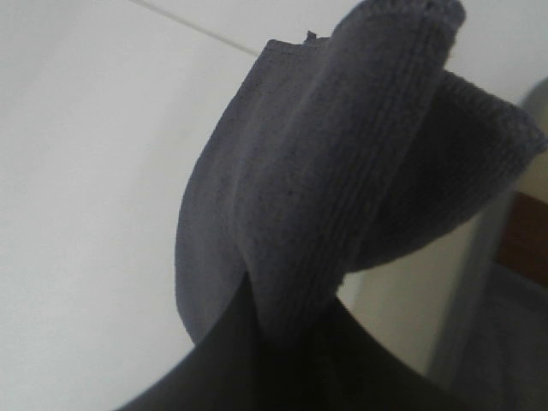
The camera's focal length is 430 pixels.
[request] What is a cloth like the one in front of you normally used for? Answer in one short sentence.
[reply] A cloth like this is normally used for wiping or drying things.
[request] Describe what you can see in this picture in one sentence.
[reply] A bunched-up piece of dark greyish fabric fills the middle of a blurry view, with a pale, plain surface to the left and some indistinct beige, brown and dark shapes to the right.
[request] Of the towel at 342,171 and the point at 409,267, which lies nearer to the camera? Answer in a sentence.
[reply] Of the two, the towel at 342,171 and the point at 409,267, the one nearest the camera is the towel at 342,171.
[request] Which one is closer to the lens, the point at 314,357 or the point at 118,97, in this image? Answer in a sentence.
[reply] Comparing the point at 314,357 with the point at 118,97, the nearer to the camera is the point at 314,357.
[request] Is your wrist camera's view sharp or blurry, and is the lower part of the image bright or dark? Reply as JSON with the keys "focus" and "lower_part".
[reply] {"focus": "blurry", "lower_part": "dark"}
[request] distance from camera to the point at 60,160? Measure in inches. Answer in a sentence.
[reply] The depth of the point at 60,160 is 15.9 inches.
